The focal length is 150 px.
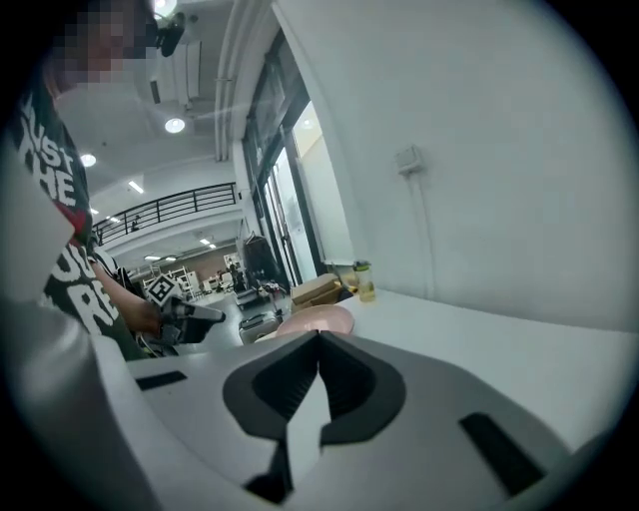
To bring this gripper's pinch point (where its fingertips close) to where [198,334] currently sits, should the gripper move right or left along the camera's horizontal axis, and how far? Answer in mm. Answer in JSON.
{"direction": "left", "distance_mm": 288}

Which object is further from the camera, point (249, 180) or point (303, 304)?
point (249, 180)

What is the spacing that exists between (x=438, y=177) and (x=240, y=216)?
5216mm

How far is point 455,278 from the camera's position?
405 millimetres

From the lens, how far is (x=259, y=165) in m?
2.386

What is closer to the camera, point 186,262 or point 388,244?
point 388,244

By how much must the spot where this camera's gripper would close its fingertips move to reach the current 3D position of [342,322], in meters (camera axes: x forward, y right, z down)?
(0.358, 0.075, 0.161)

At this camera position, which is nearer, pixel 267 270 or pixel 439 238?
pixel 439 238

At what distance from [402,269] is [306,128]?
5.592 feet

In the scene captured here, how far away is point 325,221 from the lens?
148.3 cm

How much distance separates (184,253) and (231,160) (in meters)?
3.678

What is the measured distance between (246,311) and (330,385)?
3.353 meters

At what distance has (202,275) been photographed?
464.9 cm

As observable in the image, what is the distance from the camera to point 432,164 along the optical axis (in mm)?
368

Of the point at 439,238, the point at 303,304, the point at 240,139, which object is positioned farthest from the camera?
the point at 240,139

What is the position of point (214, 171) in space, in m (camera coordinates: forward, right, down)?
(3.941, -3.546, -2.830)

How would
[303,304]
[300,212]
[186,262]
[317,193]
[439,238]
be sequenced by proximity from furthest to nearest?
[186,262] > [300,212] > [317,193] > [303,304] > [439,238]

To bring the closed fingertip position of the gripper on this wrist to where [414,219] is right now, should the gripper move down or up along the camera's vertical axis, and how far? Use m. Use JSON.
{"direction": "up", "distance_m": 0.189}

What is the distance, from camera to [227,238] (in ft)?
16.129

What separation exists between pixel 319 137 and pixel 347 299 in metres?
1.418

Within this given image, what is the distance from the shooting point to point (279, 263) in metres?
3.169

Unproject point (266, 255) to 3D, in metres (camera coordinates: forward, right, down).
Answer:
(3.022, -1.162, -0.023)

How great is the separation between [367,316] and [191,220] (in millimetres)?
5215

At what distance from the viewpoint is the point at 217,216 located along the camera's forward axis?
407.2cm

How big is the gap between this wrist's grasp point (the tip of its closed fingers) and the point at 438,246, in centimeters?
52.6

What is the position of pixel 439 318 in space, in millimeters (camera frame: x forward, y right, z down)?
(358, 344, 181)

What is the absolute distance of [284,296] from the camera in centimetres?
307.9
